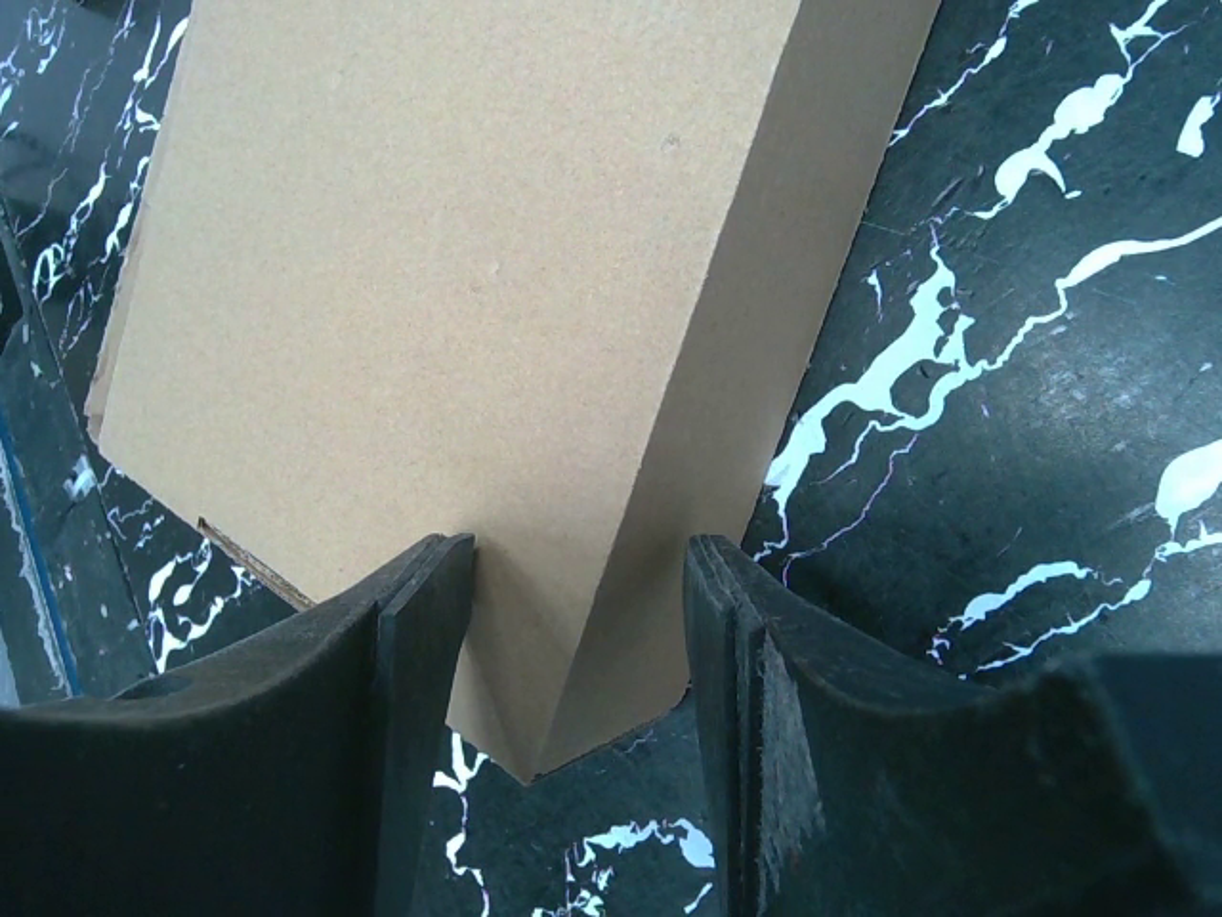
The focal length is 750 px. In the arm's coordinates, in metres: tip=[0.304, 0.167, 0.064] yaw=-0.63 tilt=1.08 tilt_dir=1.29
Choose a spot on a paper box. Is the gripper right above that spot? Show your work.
Paper box: pixel (482, 266)
Going straight down, the gripper lands at: (571, 550)
Gap right in the image ~ -0.011 m
Gap up in the image ~ 0.056 m
Image right, in the arm's axes = (cos(yaw), sin(yaw)) = (cos(-0.63), sin(-0.63)) = (0.808, -0.589)
Image up, in the arm's axes = (-sin(yaw), cos(yaw)) = (0.589, 0.808)
Move = gap right * image right + gap up * image up = -0.011 * (0.808, -0.589) + 0.056 * (0.589, 0.808) = (0.024, 0.052) m
Goal = tip + move = (0.304, 0.167) + (0.024, 0.052) = (0.328, 0.219) m
Distance to move = sqrt(0.024**2 + 0.052**2) = 0.057 m
Lined up (within 0.02 m)? 0.057 >= 0.02, so no
